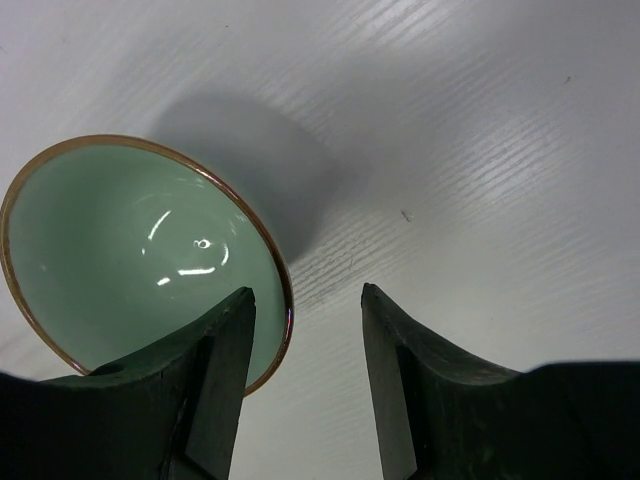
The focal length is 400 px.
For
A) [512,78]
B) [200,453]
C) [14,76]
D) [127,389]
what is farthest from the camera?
[14,76]

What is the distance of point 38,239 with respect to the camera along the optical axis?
0.532ft

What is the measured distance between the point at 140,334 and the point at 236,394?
10.2cm

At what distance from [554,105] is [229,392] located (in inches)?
6.43

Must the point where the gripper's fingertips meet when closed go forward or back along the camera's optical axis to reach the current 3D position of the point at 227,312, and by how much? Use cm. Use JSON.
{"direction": "back", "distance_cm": 3.7}

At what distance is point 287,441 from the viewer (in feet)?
0.853

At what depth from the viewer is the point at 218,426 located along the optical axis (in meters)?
0.096

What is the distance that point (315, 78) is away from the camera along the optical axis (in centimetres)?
16.8

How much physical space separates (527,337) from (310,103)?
16.0 centimetres

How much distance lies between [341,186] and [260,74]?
0.061 meters

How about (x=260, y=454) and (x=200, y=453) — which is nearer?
(x=200, y=453)

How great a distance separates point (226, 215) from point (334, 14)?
0.098 metres

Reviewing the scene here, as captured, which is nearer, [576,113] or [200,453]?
[200,453]

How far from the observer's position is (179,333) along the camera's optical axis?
0.097m

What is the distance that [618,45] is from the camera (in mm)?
149

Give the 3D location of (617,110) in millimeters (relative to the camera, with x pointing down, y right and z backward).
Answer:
(-54, 119, -158)

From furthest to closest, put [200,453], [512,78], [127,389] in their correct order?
1. [512,78]
2. [200,453]
3. [127,389]

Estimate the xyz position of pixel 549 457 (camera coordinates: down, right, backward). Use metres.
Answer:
(0.019, 0.020, -0.034)

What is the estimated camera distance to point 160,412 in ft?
0.206

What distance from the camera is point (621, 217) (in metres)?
0.174

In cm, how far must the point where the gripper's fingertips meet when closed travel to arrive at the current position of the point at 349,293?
6.3

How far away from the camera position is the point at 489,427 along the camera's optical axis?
45mm

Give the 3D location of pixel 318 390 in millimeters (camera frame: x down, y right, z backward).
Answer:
(89, -2, -238)

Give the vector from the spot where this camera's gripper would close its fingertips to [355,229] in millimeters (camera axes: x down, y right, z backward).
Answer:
(-26, 21, -44)

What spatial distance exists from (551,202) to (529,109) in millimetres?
43

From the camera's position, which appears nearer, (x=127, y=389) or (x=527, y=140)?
(x=127, y=389)

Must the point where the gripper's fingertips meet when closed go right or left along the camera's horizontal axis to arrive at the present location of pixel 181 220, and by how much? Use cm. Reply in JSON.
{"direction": "left", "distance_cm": 6.2}
